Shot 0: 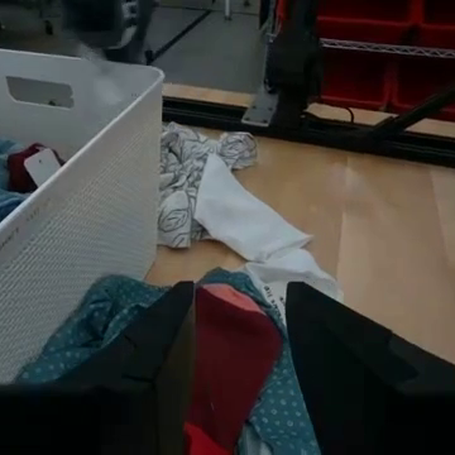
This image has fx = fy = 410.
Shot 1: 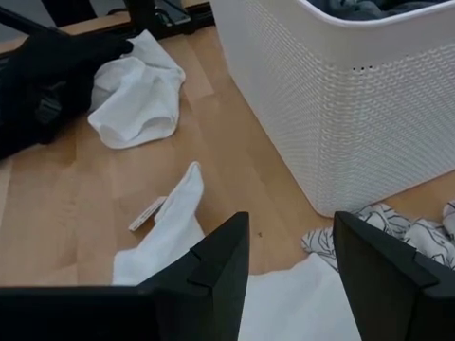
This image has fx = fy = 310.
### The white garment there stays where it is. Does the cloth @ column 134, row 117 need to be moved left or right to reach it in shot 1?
Right.

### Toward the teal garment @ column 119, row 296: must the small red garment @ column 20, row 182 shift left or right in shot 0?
Right.

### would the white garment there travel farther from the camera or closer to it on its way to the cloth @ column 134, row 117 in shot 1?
Farther.

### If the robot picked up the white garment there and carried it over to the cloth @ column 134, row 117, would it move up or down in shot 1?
Up.

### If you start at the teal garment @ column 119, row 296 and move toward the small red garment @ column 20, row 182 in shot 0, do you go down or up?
Up.

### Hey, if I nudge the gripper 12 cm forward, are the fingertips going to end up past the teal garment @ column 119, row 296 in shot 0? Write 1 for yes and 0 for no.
0

